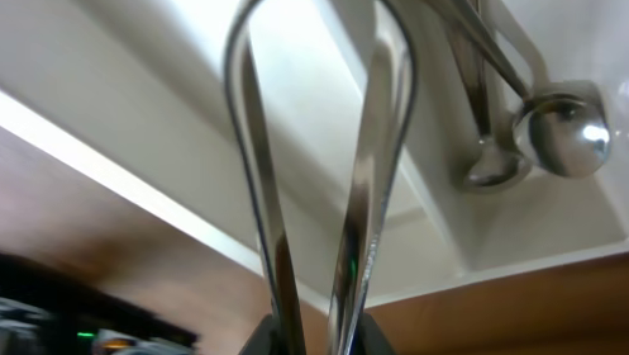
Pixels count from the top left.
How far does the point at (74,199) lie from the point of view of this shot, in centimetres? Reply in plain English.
I'd say 26.8 centimetres.
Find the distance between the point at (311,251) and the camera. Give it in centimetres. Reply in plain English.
About 27.7 centimetres.
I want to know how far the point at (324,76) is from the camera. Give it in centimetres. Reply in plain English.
Roughly 18.8 centimetres.
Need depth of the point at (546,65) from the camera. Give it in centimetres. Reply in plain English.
The point at (546,65) sits about 18.6 centimetres away.
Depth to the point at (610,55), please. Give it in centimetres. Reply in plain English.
The point at (610,55) sits about 17.5 centimetres away.
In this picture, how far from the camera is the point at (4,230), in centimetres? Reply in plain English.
Somewhere near 29.6 centimetres.
